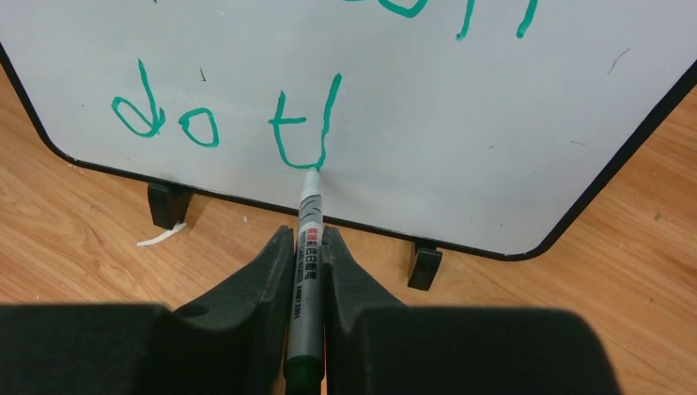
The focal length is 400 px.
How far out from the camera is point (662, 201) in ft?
0.906

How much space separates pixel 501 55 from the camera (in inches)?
6.04

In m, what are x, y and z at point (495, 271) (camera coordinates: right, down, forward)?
(0.093, 0.046, 0.262)

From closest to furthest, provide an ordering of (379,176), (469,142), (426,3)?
(426,3), (469,142), (379,176)

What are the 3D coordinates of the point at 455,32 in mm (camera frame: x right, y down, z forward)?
(39, -61, 149)

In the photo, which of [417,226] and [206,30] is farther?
[417,226]

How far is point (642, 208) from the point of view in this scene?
27.5 centimetres

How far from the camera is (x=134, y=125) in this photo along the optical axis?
206 millimetres

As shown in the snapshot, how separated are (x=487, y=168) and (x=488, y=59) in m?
0.057

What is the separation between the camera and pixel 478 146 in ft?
0.607

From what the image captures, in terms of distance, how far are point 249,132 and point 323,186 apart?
49 mm

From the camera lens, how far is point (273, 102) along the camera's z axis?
183 mm

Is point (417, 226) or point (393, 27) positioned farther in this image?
point (417, 226)

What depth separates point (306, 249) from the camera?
5.37 inches

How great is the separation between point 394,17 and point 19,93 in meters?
0.198

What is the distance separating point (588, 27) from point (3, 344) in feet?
0.563

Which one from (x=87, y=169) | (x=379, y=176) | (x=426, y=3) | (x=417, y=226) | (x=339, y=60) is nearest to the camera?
(x=426, y=3)

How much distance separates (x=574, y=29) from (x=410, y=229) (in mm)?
127

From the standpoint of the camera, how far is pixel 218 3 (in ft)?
0.500

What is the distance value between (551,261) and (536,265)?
0.033ft

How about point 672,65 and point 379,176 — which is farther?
point 379,176

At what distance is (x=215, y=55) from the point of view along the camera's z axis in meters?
0.169

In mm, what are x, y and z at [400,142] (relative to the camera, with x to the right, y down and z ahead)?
(24, -26, 190)
